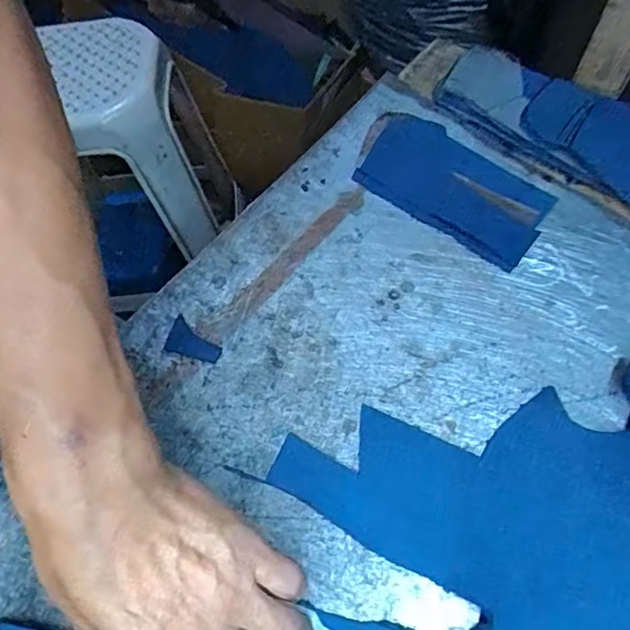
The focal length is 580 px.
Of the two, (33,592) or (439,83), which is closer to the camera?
(33,592)

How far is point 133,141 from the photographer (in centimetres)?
101.9

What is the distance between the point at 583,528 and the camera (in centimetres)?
32.9

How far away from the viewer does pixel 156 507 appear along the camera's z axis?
238mm

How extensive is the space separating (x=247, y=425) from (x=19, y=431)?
0.16m

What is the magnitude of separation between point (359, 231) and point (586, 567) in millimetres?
252

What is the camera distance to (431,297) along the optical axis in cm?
40.1

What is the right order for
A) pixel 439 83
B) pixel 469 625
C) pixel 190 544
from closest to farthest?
pixel 190 544, pixel 469 625, pixel 439 83

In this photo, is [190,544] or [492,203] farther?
[492,203]

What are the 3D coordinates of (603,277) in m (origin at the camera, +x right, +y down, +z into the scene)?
(0.199, -0.026, 0.402)

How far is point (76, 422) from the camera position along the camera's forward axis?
0.23 m

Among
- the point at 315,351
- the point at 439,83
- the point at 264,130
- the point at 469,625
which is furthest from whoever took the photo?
the point at 264,130

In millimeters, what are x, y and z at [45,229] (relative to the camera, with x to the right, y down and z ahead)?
(-106, -34, 229)

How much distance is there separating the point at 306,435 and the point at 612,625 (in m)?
0.19

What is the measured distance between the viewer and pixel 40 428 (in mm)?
220

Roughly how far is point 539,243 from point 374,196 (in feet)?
0.40

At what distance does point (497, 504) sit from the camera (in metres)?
0.34

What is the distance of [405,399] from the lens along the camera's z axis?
371mm

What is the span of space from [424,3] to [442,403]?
41.55 inches

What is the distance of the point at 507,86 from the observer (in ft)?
1.50

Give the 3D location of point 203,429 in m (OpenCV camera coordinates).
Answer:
(-0.069, 0.071, 0.363)

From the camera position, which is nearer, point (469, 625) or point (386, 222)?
point (469, 625)

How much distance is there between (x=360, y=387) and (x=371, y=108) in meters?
0.23
